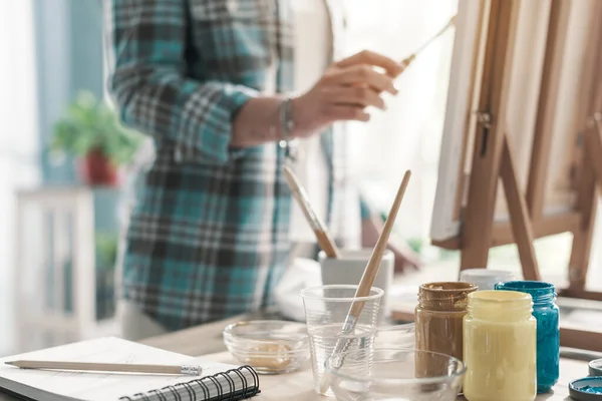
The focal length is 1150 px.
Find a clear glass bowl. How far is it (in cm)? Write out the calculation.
Pixel: (268, 345)
Endpoints: (224, 339), (308, 350)
Apparent span = √((308 - 224)² + (350 - 339)²) = 85 px
True span ≈ 8.4 cm
Depth = focal length × true span / apparent span = 1150 × 8.4 / 85 = 113.6 cm
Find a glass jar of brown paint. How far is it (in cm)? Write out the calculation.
Pixel: (440, 320)
Endpoints: (426, 376), (450, 282)
Apparent span = √((450 - 426)² + (376 - 282)²) = 97 px
True span ≈ 8.8 cm
Depth = focal length × true span / apparent span = 1150 × 8.8 / 97 = 104.3 cm
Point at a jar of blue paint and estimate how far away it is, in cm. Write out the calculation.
Pixel: (543, 329)
Endpoints: (533, 281), (553, 385)
Apparent span = √((553 - 533)² + (385 - 281)²) = 106 px
True span ≈ 9.7 cm
Depth = focal length × true span / apparent span = 1150 × 9.7 / 106 = 105.2 cm
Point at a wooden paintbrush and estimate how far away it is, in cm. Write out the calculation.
Pixel: (366, 279)
Endpoints: (322, 393), (408, 170)
Apparent span = √((408 - 322)² + (393 - 170)²) = 239 px
True span ≈ 22.2 cm
Depth = focal length × true span / apparent span = 1150 × 22.2 / 239 = 106.8 cm
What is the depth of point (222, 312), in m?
1.65
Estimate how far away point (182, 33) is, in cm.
163.3
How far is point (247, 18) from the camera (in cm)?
164.8
